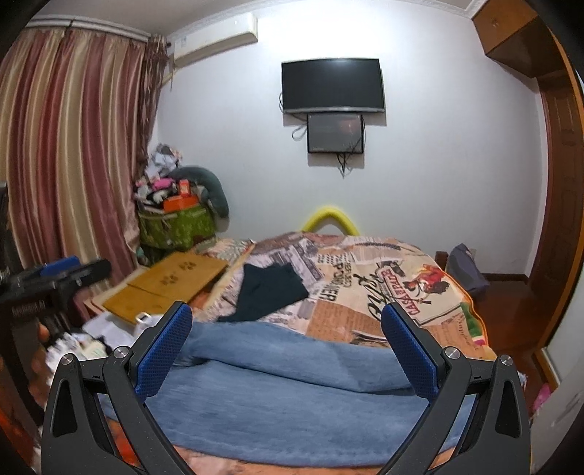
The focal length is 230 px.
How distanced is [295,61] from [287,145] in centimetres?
70.1

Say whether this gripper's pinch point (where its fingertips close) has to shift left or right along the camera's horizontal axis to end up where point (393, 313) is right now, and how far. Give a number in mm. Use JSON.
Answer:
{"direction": "right", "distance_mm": 58}

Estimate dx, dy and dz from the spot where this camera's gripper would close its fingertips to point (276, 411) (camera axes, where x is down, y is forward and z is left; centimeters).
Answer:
(17.9, 10.1, 1.2)

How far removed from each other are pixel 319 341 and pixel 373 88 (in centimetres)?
160.9

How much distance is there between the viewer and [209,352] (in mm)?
346

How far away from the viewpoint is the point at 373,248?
33.35 inches

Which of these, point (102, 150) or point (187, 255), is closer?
point (187, 255)

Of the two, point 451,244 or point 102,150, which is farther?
point 451,244

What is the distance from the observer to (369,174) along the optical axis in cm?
151.9

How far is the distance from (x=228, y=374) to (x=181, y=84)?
7.750 ft

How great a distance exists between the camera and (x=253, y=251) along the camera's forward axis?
96.8 centimetres

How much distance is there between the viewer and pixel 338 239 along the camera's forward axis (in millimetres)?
947

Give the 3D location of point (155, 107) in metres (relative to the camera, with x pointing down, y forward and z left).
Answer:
(-1.343, 1.665, 1.287)

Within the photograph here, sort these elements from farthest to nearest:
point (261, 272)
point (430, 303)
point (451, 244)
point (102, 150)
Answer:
point (451, 244) > point (102, 150) > point (261, 272) > point (430, 303)

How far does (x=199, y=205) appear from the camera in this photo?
1733 millimetres

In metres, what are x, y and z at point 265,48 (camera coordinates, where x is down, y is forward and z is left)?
(-1.594, 1.339, 0.161)

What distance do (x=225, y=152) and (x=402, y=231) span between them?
61.98 inches

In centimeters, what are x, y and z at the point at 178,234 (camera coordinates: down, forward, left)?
(-6.7, 159.1, 81.6)

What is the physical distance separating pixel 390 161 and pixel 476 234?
3.269 ft

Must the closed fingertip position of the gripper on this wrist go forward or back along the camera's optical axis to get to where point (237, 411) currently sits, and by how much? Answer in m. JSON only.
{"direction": "forward", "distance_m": 0.096}

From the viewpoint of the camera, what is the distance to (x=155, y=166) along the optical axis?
5.555ft

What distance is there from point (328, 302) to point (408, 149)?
55.80 inches

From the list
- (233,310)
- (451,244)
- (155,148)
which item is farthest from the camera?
(155,148)

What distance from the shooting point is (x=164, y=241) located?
165.6cm

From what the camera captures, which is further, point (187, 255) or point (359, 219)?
point (359, 219)

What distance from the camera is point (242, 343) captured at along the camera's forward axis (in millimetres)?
371

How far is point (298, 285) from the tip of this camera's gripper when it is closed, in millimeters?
445
